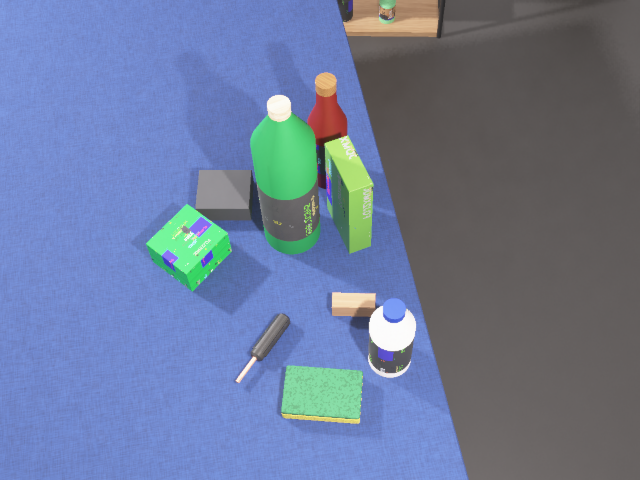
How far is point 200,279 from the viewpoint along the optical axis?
1.339 meters

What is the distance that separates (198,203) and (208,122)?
189 millimetres

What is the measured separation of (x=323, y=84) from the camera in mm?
1239

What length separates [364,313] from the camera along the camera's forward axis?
1300 mm

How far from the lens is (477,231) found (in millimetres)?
2202

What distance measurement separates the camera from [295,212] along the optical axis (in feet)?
4.151

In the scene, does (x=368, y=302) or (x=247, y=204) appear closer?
(x=368, y=302)

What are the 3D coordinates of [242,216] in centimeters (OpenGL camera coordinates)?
(-12.2, 3.7, -139.1)

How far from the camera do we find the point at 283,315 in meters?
1.292

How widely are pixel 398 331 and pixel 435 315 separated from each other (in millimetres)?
954

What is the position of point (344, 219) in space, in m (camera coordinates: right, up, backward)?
(0.036, 0.030, -1.309)

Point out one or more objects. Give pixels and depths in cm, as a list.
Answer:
- screwdriver [267, 341]: 127.2 cm
- box [189, 247]: 131.4 cm

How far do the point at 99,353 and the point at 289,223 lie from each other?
0.337 m

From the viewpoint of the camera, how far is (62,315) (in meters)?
1.327

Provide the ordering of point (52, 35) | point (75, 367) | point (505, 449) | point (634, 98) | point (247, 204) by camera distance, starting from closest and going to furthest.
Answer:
point (75, 367) < point (247, 204) < point (52, 35) < point (505, 449) < point (634, 98)

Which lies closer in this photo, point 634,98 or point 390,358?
point 390,358

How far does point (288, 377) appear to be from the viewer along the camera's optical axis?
1.241m

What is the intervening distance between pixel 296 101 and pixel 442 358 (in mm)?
794
